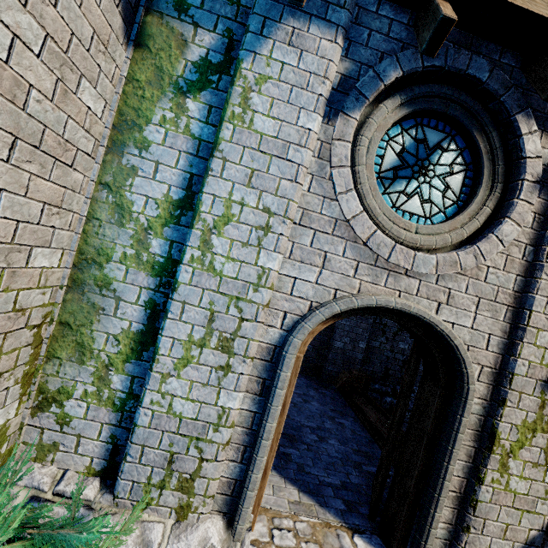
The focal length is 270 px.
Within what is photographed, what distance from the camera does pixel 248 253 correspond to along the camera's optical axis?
2.79 m

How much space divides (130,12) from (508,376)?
555cm

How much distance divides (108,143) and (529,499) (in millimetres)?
6117

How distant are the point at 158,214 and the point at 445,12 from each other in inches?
126

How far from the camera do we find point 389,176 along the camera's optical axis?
10.8 ft

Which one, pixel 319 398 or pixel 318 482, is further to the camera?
pixel 319 398

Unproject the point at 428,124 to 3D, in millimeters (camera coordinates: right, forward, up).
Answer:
(1864, 3305, 1802)

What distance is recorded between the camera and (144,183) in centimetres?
288

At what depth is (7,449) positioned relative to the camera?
8.91 ft

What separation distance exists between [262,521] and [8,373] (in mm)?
3111

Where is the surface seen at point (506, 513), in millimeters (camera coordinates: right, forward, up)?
(2656, 3131, -2735)

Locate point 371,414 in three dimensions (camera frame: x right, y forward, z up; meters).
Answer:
(2.30, 6.47, -3.33)

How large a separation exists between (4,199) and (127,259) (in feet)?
3.51

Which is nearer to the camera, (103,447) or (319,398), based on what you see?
(103,447)

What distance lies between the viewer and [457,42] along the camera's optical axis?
305 centimetres

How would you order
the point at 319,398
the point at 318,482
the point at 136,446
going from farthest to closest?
the point at 319,398 → the point at 318,482 → the point at 136,446

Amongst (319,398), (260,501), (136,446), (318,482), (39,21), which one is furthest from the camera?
(319,398)

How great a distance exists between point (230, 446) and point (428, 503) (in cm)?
235

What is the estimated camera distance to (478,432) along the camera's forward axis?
319 cm

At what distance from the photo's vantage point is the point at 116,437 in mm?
2924

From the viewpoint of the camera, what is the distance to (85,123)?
8.27ft

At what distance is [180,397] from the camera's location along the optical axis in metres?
2.77

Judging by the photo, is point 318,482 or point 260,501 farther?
point 318,482
